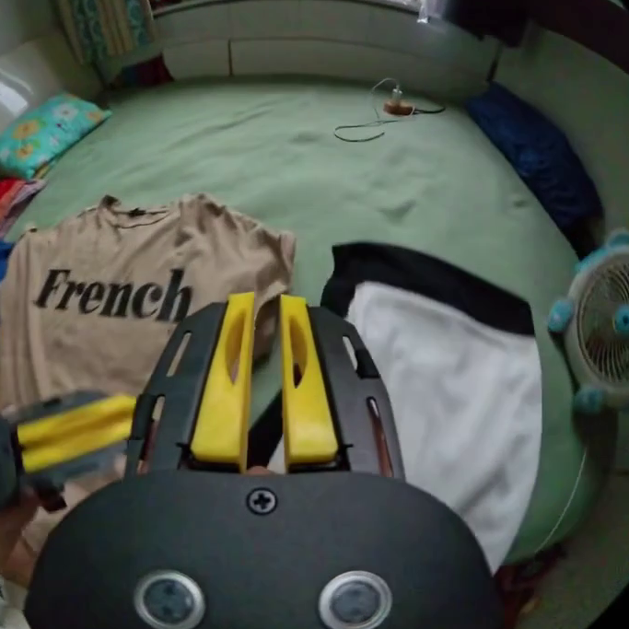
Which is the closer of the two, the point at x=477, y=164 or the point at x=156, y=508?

point at x=156, y=508

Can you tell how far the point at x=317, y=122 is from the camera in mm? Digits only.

721

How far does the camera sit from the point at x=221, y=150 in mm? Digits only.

606

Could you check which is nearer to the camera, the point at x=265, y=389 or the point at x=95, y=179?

point at x=265, y=389

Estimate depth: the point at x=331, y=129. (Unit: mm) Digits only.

698

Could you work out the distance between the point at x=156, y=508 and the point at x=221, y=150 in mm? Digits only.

793

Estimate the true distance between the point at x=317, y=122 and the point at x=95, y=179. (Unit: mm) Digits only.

749

